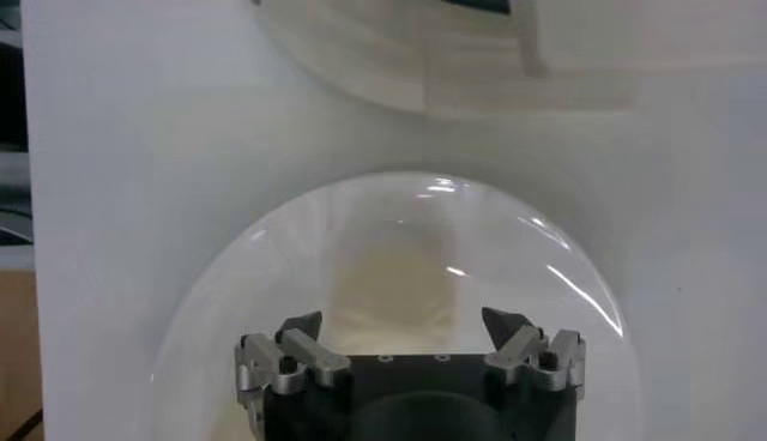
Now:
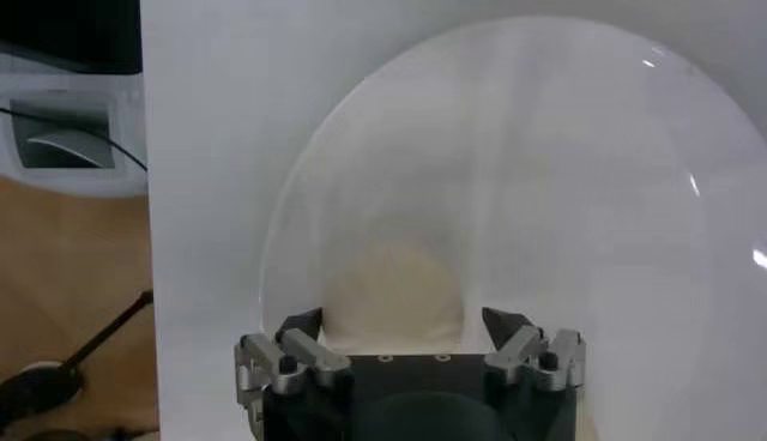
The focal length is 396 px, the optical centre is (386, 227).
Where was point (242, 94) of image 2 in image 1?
[132, 240]
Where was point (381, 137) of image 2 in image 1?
[258, 280]
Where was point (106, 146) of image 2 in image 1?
hidden
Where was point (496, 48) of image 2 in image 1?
[357, 198]
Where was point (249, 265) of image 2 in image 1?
[143, 399]
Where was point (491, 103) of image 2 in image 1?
[359, 242]
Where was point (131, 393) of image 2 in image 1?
out of view
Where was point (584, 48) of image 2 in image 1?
[435, 193]
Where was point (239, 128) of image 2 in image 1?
[129, 272]
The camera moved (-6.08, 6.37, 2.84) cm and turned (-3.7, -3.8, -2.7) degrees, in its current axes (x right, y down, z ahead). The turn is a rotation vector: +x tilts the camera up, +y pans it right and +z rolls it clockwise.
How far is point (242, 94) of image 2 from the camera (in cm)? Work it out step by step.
Match in image 1: (132, 240)
Lens distortion: small
With the camera's turn undone = (132, 240) rotated by (3.7, 3.8, 2.7) degrees = (168, 203)
Parallax in y = 203 - 94 = 109 px
Pixels from centre = 203 - 227 = -24 px
Depth = (focal length * move down - pixels from centre * move ahead) / parallax = (396 * 6.37 - (-24) * 2.84) / 109 = (2522.52 - (-68.16)) / 109 = 2590.68 / 109 = 23.8 cm
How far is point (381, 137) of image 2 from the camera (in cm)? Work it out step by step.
Match in image 1: (258, 280)
Lens distortion: small
With the camera's turn undone = (258, 280) rotated by (3.7, 3.8, 2.7) degrees = (285, 248)
Parallax in y = 248 - 137 = 111 px
Pixels from centre = 248 - 227 = 21 px
Depth = (focal length * move down - pixels from centre * move ahead) / parallax = (396 * 6.37 - 21 * 2.84) / 111 = (2522.52 - 59.64) / 111 = 2462.88 / 111 = 22.2 cm
